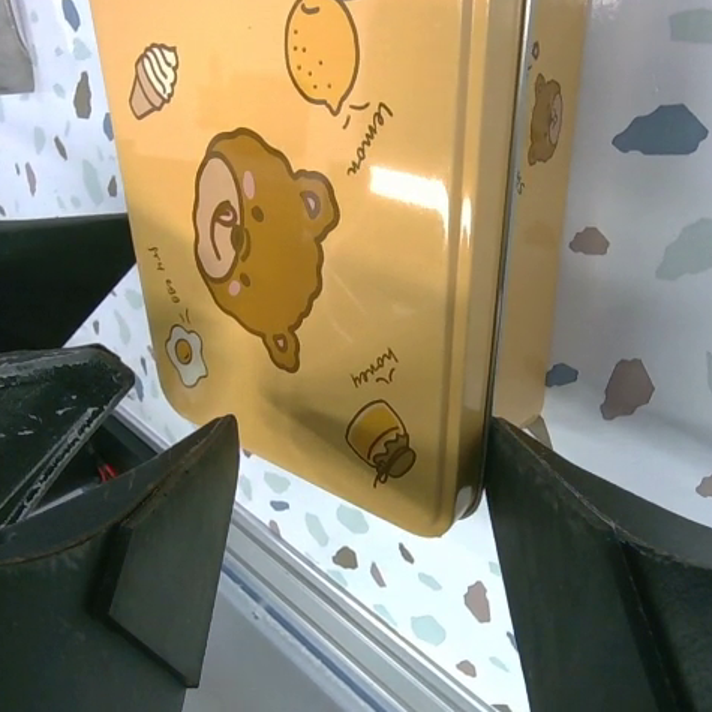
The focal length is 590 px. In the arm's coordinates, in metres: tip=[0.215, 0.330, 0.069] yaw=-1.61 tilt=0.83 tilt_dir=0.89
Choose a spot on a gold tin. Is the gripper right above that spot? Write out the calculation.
Gold tin: pixel (317, 143)
Where the gripper would land: (358, 432)
Gap right in the image ≈ -0.007 m
Gap up in the image ≈ 0.069 m
Image right, in the arm's axes = (cos(yaw), sin(yaw)) = (cos(-1.61), sin(-1.61)) = (-0.039, -0.999)
Image up, in the arm's axes = (-sin(yaw), cos(yaw)) = (0.999, -0.039)
Move = gap right × image right + gap up × image up = -0.007 × (-0.039, -0.999) + 0.069 × (0.999, -0.039) = (0.069, 0.004) m
Target = tip + move = (0.215, 0.330) + (0.069, 0.004) = (0.284, 0.334) m
Length of the move = √(0.069² + 0.004²) = 0.069 m
Lined up (within 0.02 m)? 0.069 ≥ 0.02, so no
